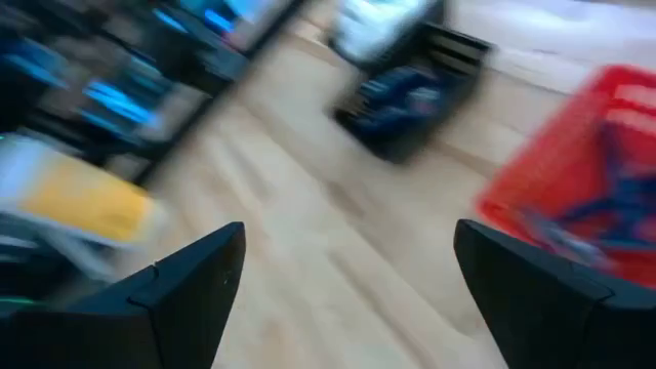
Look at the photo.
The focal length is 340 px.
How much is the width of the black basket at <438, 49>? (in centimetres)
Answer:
15.1
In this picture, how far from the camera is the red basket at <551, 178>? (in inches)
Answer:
11.0
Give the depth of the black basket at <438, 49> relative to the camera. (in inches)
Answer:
15.1
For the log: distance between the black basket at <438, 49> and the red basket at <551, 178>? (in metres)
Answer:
0.193
